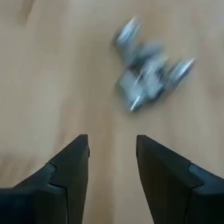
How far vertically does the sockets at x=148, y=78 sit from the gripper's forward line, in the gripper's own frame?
0.9 centimetres up
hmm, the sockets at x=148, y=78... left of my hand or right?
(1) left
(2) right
(2)
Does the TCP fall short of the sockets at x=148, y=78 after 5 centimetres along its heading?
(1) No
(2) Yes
(2)
